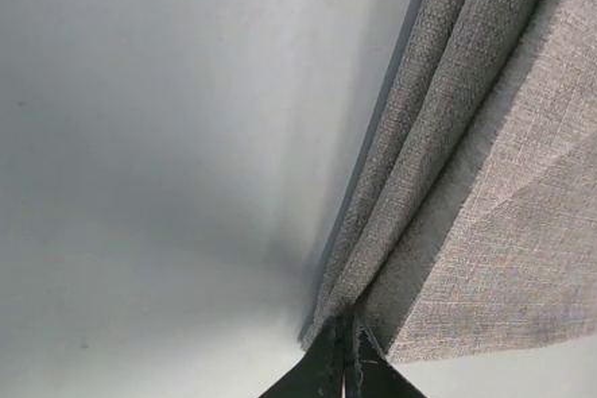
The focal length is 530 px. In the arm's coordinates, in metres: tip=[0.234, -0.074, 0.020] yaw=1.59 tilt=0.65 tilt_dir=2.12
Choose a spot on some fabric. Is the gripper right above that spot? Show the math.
Fabric: pixel (594, 163)
Where the gripper would land: (323, 303)
Gap right in the image ≈ 0.123 m
Gap up in the image ≈ 0.017 m
Image right, in the arm's axes = (cos(yaw), sin(yaw)) = (cos(1.59), sin(1.59)) = (-0.019, 1.000)
Image up, in the arm's axes = (-sin(yaw), cos(yaw)) = (-1.000, -0.019)
Move = gap right × image right + gap up × image up = 0.123 × (-0.019, 1.000) + 0.017 × (-1.000, -0.019) = (-0.019, 0.123) m
Target = tip + move = (0.234, -0.074) + (-0.019, 0.123) = (0.215, 0.049) m
Distance to move = √((-0.019)² + 0.123²) = 0.124 m
Lined up (within 0.02 m)? 0.124 ≥ 0.02, so no
